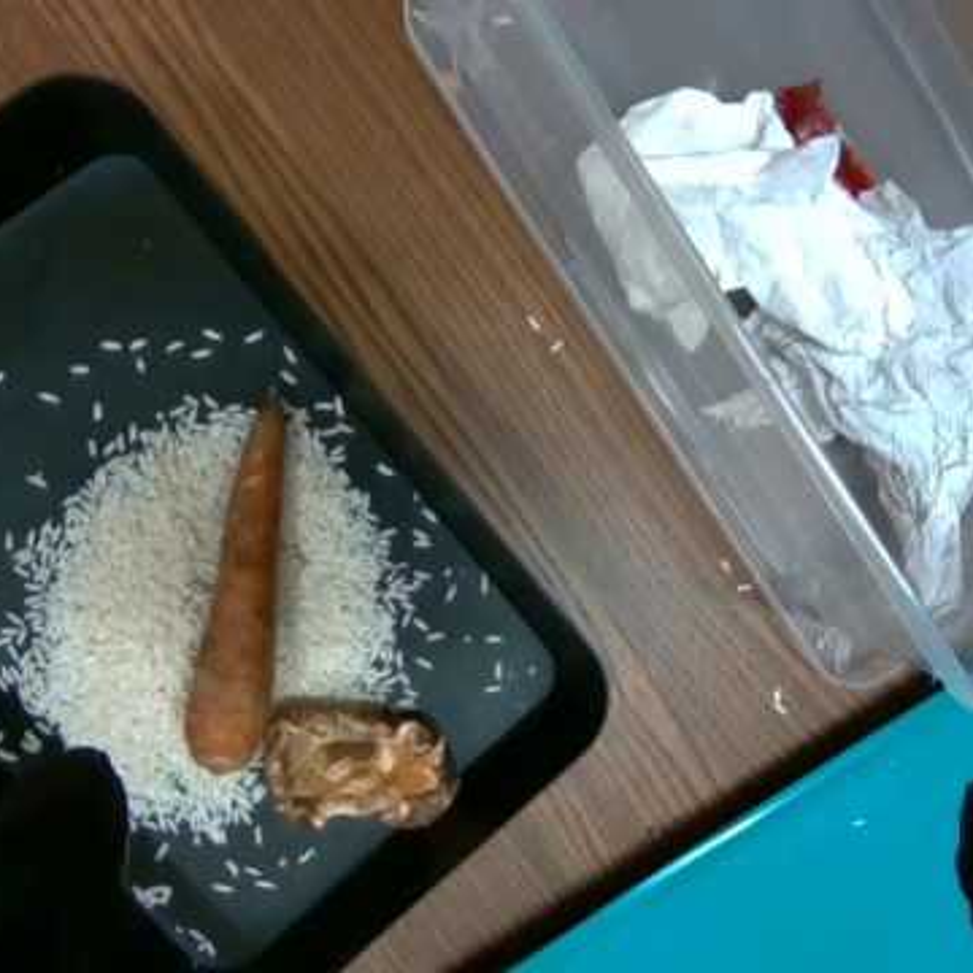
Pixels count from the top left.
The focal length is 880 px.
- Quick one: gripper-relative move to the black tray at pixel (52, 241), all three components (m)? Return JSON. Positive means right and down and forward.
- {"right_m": -0.167, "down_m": -0.018, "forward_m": 0.230}
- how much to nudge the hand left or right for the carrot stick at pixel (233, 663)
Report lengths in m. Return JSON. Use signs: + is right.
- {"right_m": -0.100}
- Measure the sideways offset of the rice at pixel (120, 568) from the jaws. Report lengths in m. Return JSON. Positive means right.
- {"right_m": -0.145}
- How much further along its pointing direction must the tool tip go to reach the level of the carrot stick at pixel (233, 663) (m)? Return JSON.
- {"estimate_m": 0.156}
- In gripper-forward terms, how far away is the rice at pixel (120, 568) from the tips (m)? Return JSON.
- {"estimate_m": 0.186}
